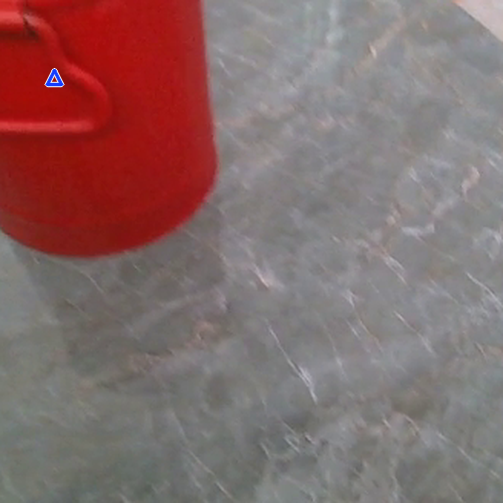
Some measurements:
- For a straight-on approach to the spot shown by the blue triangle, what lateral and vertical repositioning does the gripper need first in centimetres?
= 5.5 left and 5.1 up
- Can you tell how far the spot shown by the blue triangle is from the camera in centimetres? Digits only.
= 14.7
